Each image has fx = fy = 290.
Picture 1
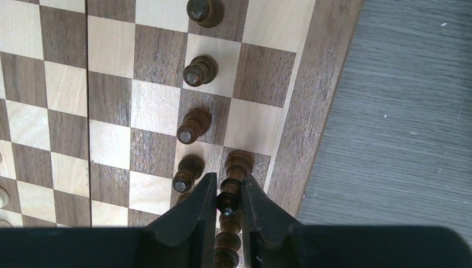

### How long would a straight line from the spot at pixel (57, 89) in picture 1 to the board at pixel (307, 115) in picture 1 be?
15.4 cm

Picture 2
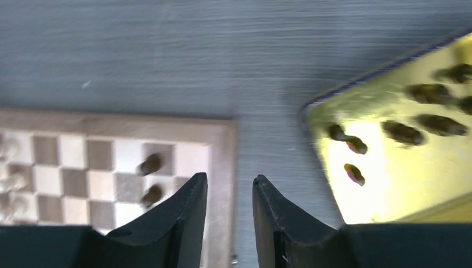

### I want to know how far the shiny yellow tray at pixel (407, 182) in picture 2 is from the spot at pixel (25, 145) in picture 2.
37.0 cm

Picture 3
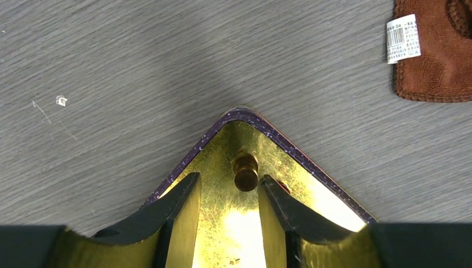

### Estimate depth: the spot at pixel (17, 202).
20.9 cm

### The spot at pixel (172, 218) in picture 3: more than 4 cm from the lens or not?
yes

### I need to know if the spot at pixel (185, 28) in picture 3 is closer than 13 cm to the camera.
no

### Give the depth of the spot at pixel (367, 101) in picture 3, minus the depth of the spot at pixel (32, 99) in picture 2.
-10.9 cm

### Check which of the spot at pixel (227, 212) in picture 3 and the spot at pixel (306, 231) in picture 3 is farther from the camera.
the spot at pixel (227, 212) in picture 3

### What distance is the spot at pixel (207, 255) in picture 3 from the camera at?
20.8 cm

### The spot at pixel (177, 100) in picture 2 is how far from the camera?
28.2 cm

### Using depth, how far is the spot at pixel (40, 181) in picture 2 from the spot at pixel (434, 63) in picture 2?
38.5 cm

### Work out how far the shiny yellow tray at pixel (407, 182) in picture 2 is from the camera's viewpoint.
26.7 cm

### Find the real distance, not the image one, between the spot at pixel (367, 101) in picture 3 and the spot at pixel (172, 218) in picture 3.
15.5 cm

